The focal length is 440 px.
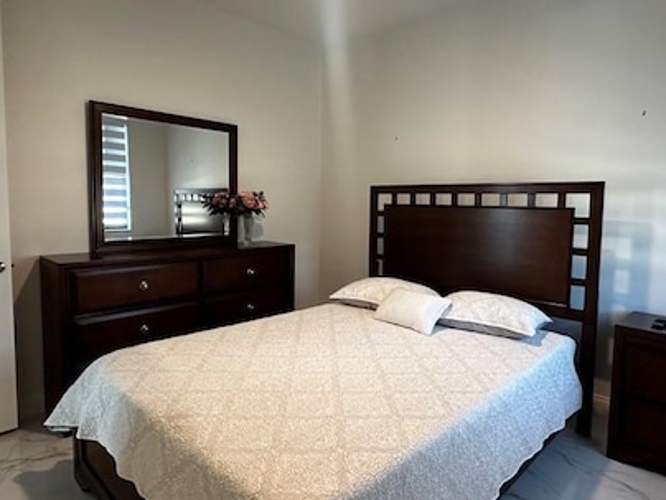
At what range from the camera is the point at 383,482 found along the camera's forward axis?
3.87ft

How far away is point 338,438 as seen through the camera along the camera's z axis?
4.44 ft

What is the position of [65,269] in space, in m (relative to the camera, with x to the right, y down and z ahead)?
(-1.48, 0.10, 2.54)

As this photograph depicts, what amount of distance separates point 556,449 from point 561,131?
6.32 ft

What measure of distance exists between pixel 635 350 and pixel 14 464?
10.4 feet

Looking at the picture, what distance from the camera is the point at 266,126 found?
387 centimetres

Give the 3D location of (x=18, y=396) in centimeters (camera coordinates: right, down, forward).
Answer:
(-189, 88, 281)

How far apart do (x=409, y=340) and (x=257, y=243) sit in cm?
190

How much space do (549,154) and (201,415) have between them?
2.59 metres

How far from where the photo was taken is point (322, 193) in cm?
437

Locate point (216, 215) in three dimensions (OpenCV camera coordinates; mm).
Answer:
(-908, -280, 3534)

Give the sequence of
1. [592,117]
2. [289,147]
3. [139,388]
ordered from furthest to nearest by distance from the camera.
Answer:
[289,147]
[592,117]
[139,388]

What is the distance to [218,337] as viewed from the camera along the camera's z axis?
7.40 ft

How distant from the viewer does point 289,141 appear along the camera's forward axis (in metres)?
4.06

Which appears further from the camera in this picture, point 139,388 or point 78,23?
point 78,23

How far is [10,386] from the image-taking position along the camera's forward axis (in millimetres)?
2628

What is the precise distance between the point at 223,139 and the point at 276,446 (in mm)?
2775

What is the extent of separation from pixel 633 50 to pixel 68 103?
3.46 m

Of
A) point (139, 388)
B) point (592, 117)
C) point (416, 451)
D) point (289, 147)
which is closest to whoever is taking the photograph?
point (416, 451)

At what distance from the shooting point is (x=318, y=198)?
4.36 metres

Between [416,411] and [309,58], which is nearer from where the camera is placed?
[416,411]

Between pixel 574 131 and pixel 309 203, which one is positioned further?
pixel 309 203

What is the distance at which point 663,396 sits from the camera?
2096 millimetres
